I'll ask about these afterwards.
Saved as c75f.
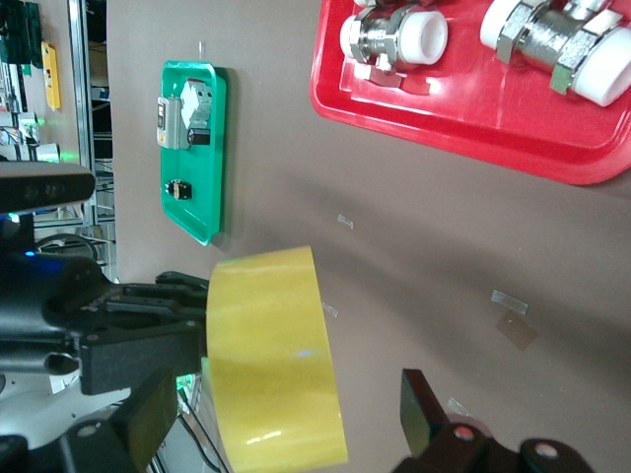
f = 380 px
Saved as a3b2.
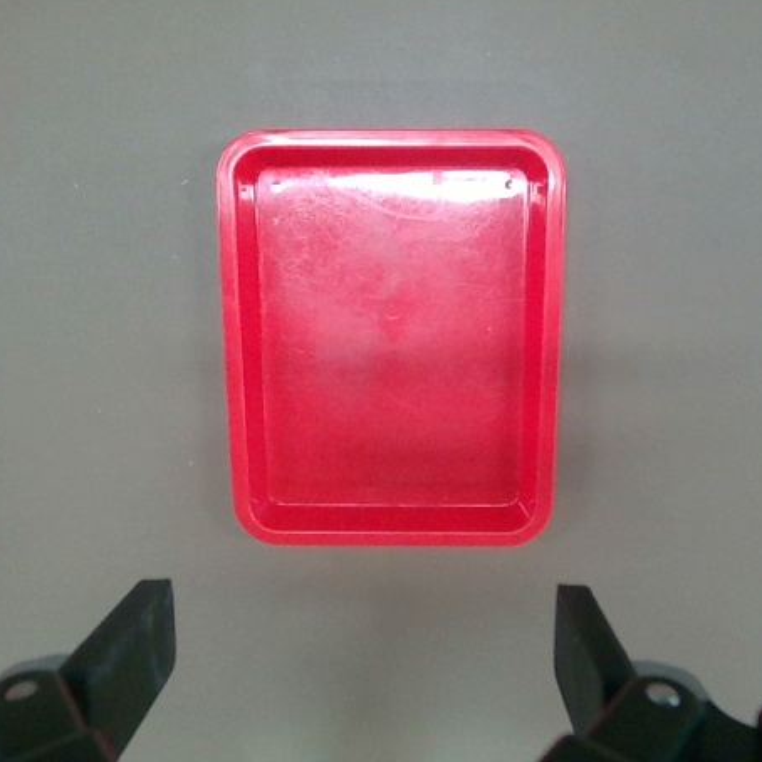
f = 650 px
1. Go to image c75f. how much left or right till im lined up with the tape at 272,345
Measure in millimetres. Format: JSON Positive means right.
{"right_mm": -11}
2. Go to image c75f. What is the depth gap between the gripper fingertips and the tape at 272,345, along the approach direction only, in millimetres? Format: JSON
{"answer_mm": 25}
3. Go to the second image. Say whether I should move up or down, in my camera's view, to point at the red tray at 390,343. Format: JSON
{"answer": "up"}
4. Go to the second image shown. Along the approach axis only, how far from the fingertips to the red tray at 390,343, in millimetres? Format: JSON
{"answer_mm": 383}
